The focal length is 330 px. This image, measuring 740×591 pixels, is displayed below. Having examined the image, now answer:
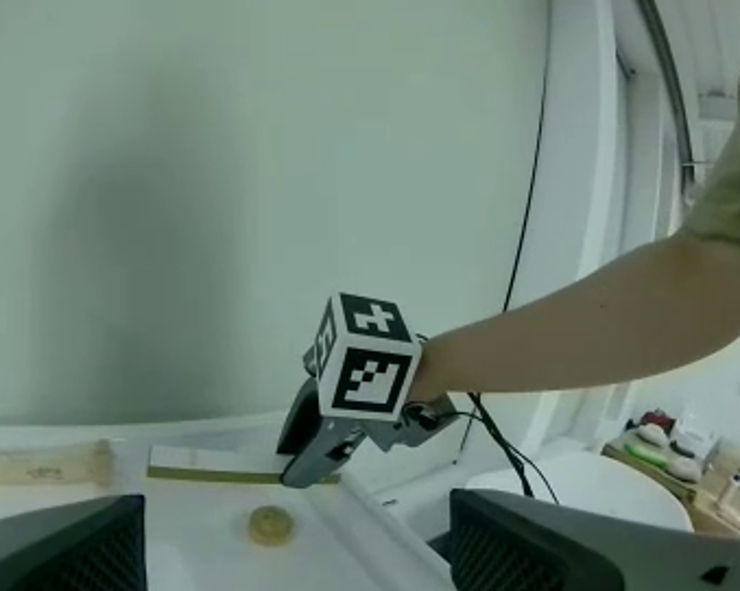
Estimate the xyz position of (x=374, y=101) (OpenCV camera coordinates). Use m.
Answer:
(0.016, -0.360, 0.579)

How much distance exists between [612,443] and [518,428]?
0.77 metres

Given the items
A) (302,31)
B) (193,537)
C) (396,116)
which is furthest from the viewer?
(396,116)

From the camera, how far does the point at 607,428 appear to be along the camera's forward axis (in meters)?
1.40

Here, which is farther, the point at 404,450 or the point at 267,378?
the point at 404,450

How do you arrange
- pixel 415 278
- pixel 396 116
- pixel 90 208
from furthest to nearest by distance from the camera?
pixel 415 278, pixel 396 116, pixel 90 208

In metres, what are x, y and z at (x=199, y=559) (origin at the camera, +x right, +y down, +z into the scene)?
(-0.145, 0.233, 0.212)

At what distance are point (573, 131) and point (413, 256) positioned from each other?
723 millimetres

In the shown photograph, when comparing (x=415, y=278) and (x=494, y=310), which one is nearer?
(x=415, y=278)

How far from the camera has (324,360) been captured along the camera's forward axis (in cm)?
23.3

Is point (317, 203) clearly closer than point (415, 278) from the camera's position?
Yes

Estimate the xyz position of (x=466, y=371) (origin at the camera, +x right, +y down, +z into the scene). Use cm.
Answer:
(8.0, 6.2, 26.6)

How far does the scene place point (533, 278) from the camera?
99.6 centimetres

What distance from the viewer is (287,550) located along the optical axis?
0.25m

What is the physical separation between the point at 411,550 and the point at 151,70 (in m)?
0.65

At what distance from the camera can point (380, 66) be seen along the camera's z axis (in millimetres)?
574

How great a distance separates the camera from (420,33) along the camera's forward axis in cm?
61.8

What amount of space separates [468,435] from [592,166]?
3.067 feet

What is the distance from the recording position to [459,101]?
72.4cm

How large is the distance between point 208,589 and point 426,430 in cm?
25.0

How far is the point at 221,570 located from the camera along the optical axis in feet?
0.69

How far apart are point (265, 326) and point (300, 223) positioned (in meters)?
0.18

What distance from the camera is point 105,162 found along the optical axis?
33.4cm
